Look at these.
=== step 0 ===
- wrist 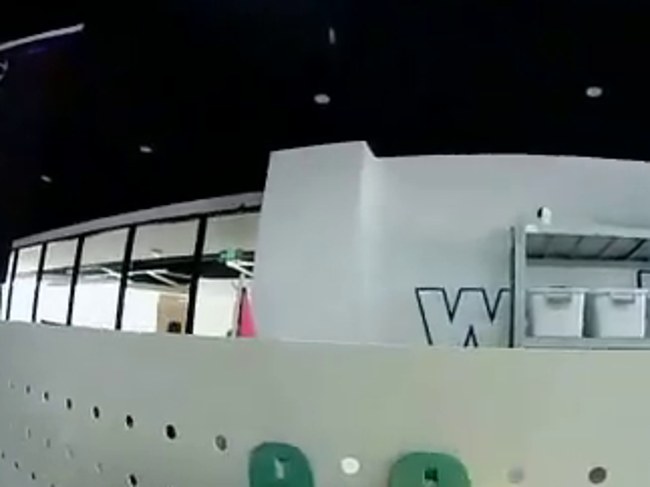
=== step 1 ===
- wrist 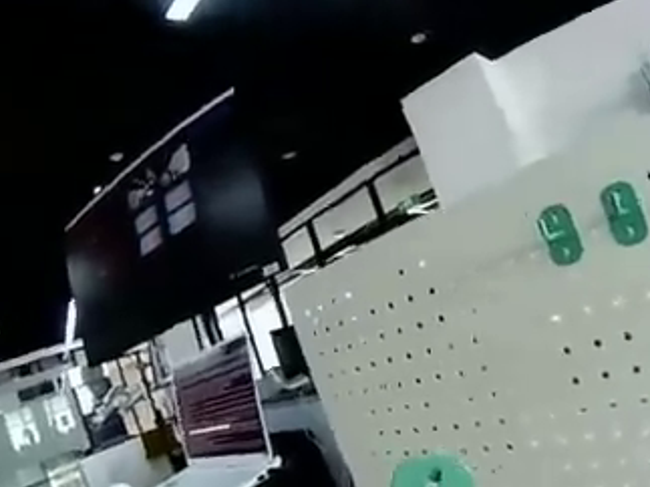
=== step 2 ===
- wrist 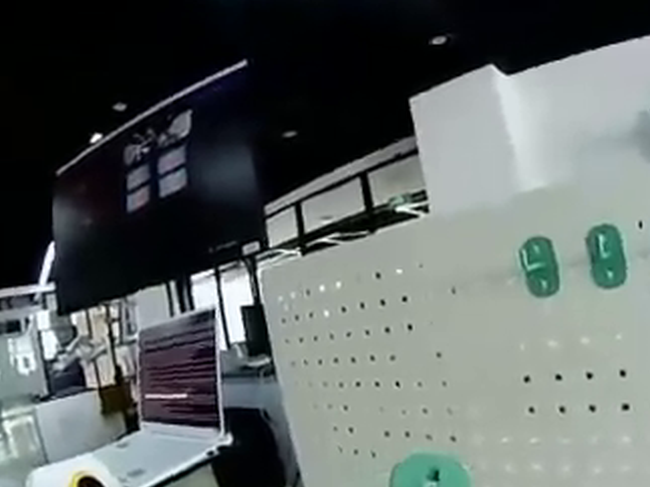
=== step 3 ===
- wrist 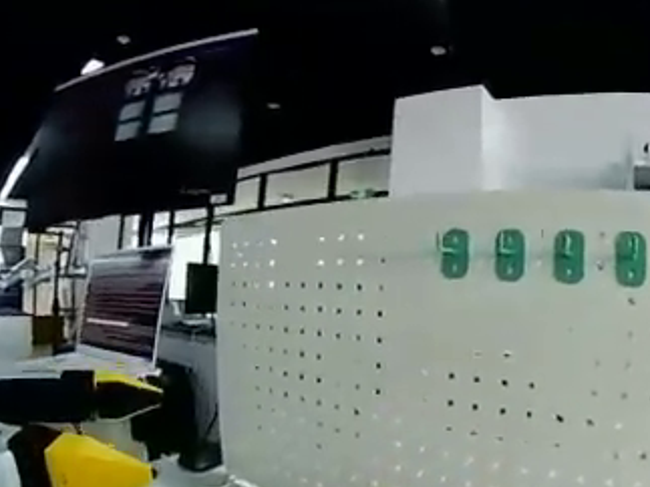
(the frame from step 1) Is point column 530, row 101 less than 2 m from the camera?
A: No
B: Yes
A
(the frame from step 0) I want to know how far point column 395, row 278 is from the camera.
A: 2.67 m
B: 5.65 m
A
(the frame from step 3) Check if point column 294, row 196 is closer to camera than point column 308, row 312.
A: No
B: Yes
A
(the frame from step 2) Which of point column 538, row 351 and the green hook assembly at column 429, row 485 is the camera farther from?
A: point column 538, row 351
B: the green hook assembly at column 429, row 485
A
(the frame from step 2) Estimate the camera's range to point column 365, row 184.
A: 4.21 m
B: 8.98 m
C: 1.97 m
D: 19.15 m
A
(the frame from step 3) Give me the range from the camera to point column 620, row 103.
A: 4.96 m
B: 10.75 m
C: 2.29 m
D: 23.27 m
C
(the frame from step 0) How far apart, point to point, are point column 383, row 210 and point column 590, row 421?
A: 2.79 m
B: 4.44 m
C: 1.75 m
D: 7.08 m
A
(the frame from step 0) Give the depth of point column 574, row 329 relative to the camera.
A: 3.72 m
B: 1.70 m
B
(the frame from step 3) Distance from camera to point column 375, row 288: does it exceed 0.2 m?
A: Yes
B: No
A
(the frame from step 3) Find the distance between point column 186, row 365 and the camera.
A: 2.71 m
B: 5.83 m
A
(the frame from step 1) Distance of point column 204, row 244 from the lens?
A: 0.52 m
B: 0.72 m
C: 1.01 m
B
